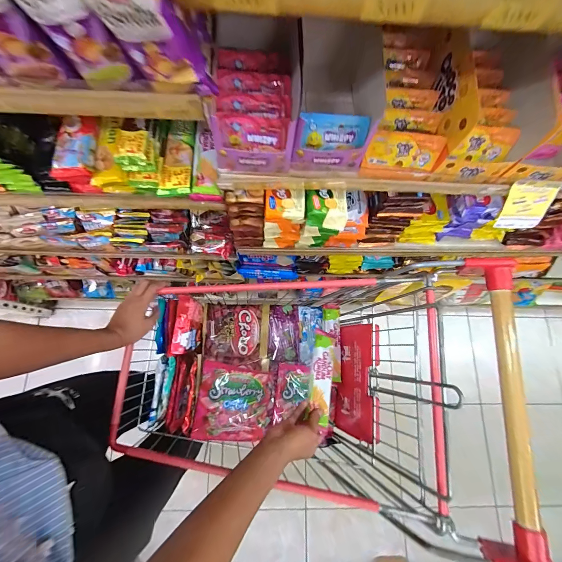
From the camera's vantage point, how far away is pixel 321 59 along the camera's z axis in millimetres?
512

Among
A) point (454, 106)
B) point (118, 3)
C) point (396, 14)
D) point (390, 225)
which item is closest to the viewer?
point (118, 3)

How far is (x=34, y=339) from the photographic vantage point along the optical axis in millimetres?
402

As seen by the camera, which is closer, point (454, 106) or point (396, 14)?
point (396, 14)

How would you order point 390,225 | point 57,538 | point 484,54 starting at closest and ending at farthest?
point 57,538 → point 484,54 → point 390,225

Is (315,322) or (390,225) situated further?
(315,322)

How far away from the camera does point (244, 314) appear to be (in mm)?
772

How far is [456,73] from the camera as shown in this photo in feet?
1.301

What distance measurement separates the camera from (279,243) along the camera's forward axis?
0.667 m

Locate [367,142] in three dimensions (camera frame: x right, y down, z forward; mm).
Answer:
(124, -198, 418)

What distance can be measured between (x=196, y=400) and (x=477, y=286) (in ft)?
3.815

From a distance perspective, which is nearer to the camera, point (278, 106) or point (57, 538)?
point (57, 538)

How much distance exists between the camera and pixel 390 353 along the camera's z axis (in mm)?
1308

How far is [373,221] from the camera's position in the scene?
604 mm

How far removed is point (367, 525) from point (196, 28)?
1657 mm

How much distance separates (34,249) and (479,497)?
196.4 cm

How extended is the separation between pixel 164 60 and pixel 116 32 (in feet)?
0.130

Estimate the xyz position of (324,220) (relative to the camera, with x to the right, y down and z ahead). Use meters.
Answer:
(0.076, -0.107, 0.511)

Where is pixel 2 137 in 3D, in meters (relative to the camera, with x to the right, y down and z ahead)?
(-0.423, -0.217, 0.441)

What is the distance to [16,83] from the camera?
30.4cm

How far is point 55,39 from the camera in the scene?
0.247 m

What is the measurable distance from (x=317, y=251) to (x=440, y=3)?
0.495m

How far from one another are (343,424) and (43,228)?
883mm
